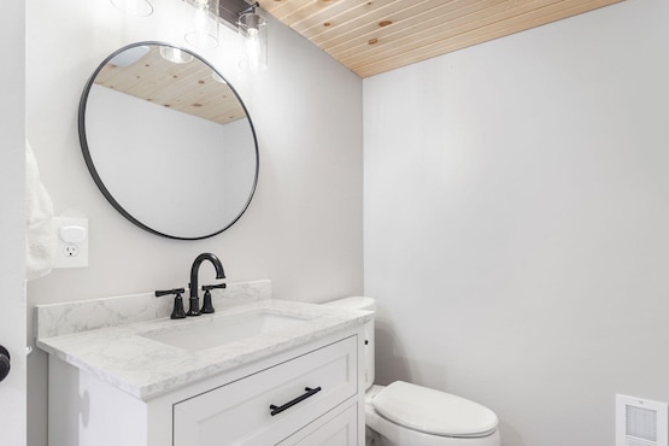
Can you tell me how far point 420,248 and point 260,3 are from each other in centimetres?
142

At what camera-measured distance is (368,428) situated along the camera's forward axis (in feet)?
5.18

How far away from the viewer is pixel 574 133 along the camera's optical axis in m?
1.69

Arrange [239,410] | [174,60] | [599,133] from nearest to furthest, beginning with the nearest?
[239,410], [174,60], [599,133]

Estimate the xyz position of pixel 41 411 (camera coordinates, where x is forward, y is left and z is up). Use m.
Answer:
(0.92, 0.77, -0.49)

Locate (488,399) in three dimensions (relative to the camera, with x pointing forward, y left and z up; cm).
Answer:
(182, -76, -88)

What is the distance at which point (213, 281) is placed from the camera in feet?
4.50

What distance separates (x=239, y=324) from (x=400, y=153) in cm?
135

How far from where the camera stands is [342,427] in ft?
3.79

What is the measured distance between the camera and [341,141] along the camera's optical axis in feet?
6.95

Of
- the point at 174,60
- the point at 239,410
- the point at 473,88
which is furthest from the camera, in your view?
the point at 473,88

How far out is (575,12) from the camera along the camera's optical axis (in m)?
1.69

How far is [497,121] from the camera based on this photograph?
6.11 ft

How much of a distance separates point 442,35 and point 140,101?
143 centimetres

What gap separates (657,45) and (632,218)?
694 millimetres

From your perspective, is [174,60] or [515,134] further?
[515,134]

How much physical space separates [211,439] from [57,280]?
2.01 ft

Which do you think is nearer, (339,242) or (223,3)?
(223,3)

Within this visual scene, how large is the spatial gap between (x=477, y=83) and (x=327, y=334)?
1.53 metres

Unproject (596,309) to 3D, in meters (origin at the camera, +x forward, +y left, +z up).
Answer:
(1.61, -1.12, -0.37)

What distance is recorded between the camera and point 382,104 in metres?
2.23

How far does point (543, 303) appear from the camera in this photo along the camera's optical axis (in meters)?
1.72

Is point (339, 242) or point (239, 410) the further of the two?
point (339, 242)
